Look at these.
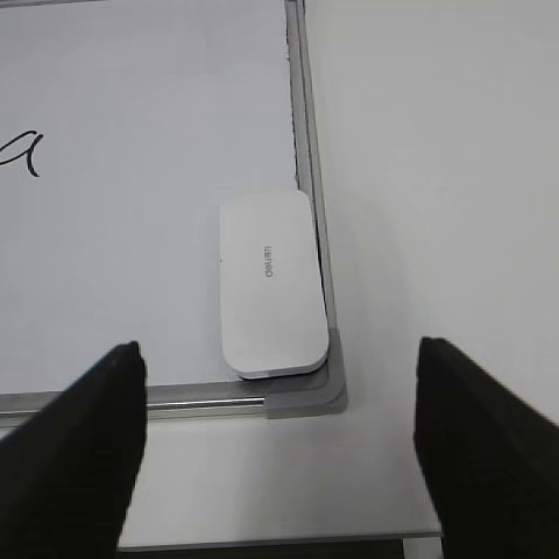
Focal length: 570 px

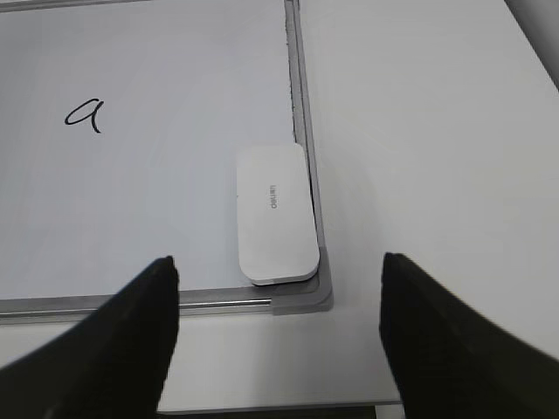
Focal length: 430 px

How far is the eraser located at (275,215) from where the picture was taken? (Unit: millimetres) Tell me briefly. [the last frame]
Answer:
Its depth is about 365 mm.
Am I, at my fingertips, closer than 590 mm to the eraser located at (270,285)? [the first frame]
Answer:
Yep
